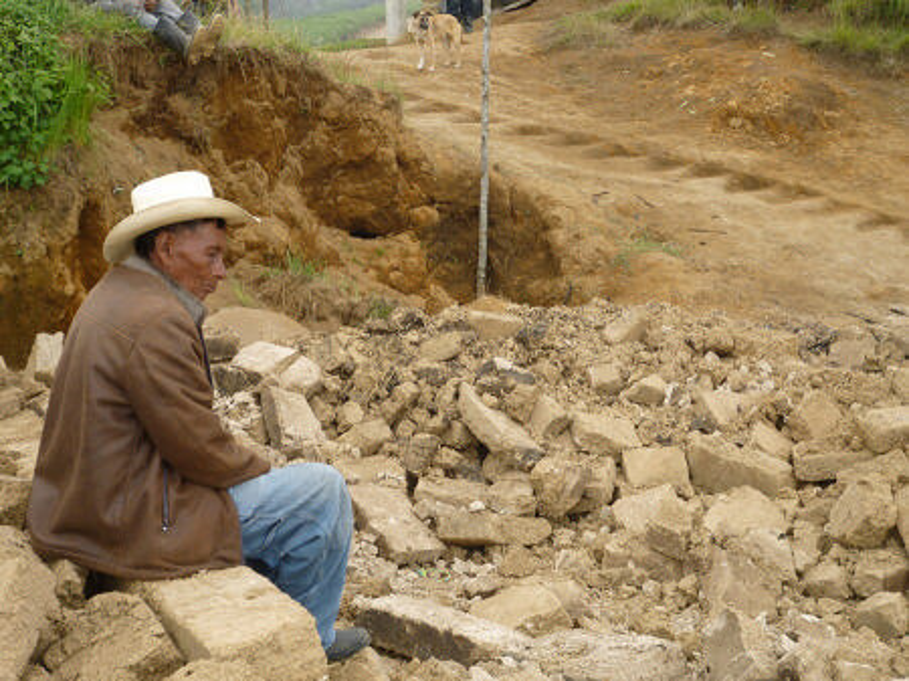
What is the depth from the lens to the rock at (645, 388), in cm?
507.4
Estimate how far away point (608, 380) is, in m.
5.176
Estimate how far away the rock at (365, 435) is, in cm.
475.8
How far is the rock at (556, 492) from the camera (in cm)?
427.0
